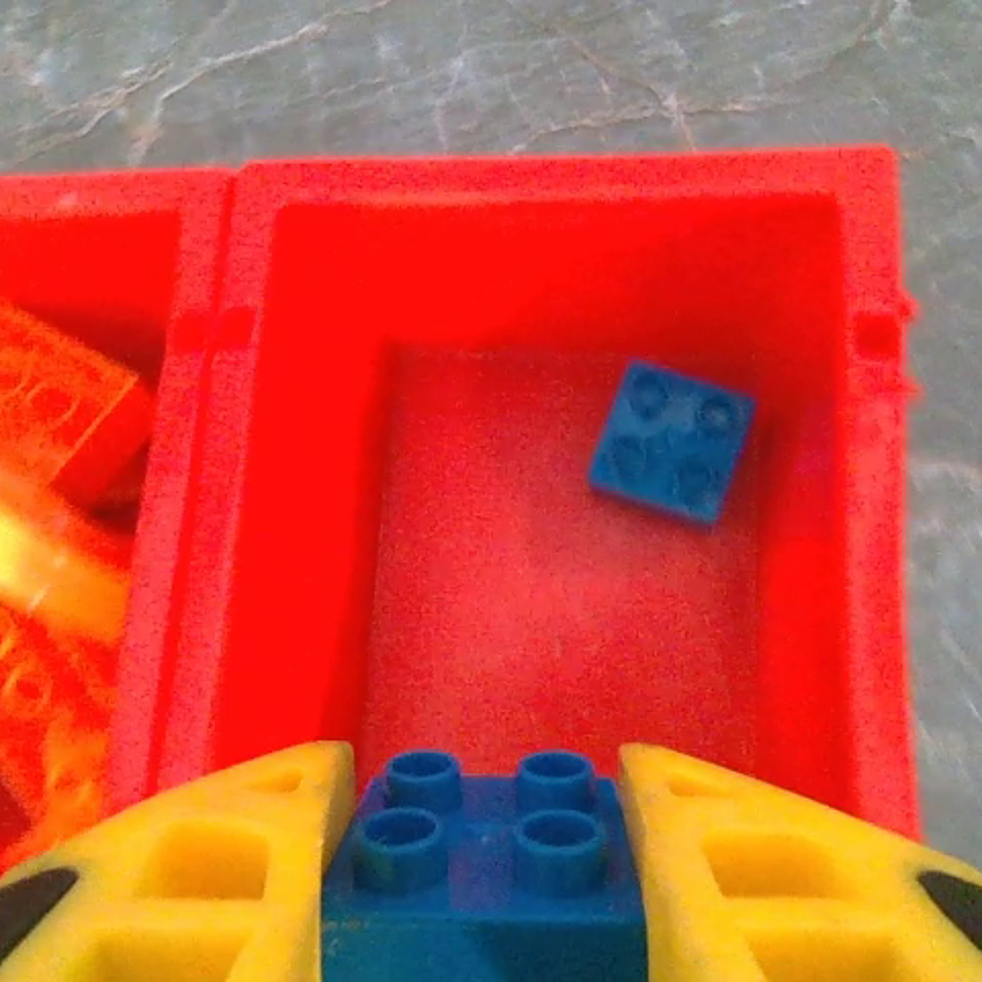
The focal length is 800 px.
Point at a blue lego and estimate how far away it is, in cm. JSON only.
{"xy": [674, 430], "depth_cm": 18.8}
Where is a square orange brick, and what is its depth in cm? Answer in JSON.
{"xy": [37, 397], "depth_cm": 19.6}
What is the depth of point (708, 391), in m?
0.19
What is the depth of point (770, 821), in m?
0.07
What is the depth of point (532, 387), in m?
0.21
